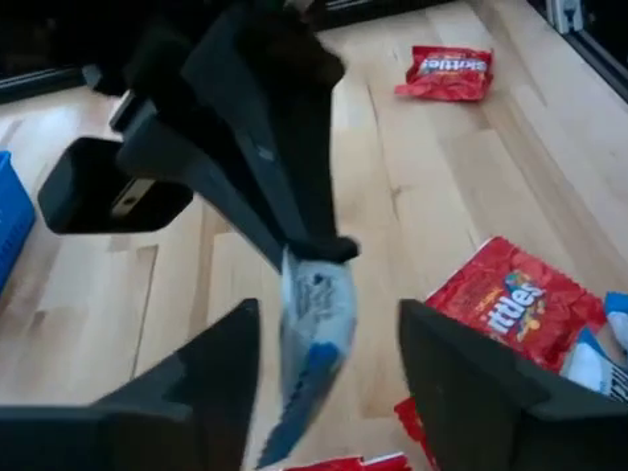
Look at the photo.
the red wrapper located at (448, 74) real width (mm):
70
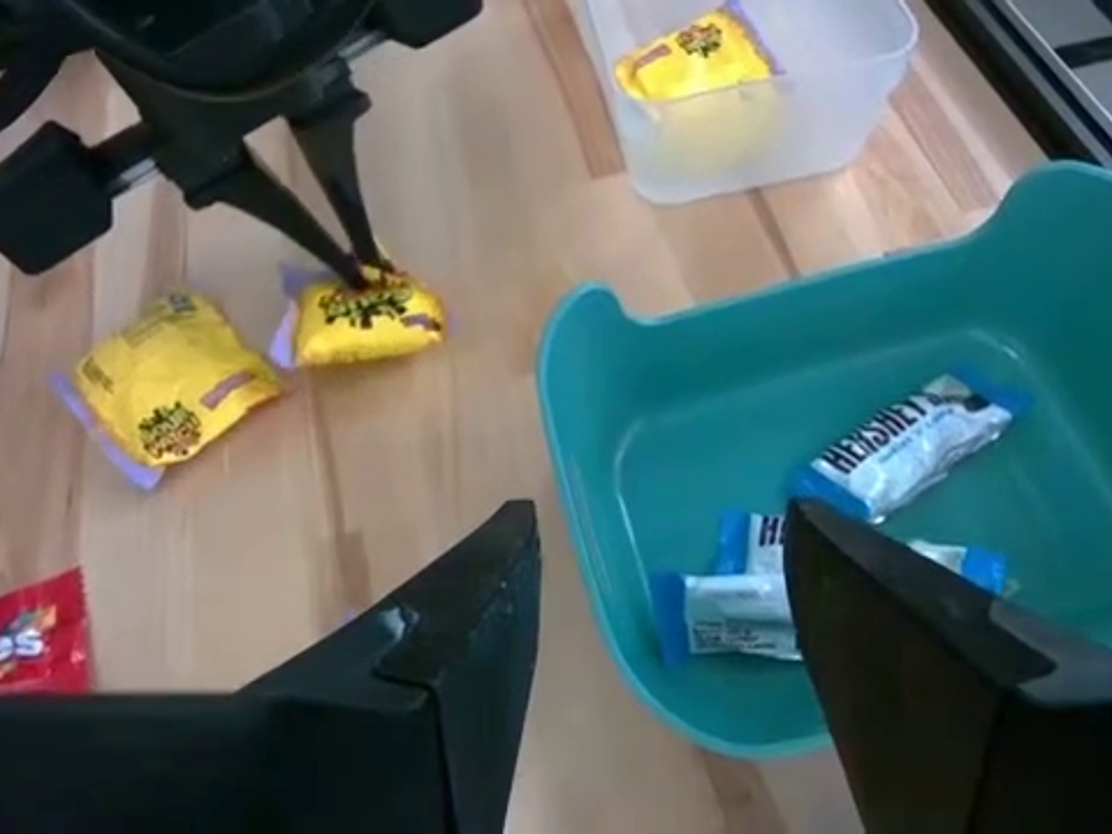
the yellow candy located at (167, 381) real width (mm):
65
